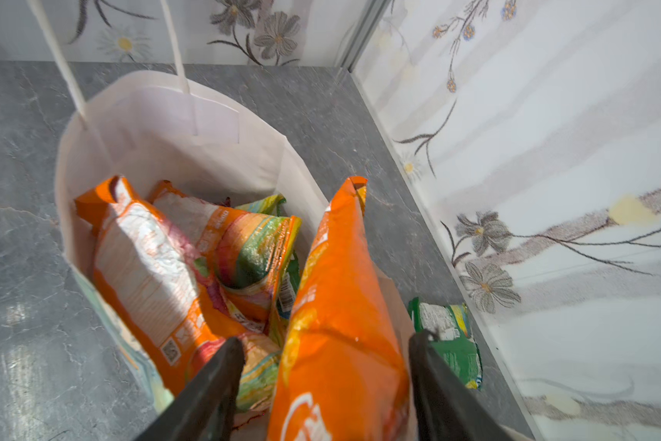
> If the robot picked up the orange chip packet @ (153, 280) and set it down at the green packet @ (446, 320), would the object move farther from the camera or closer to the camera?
farther
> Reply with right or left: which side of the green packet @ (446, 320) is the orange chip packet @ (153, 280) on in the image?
left
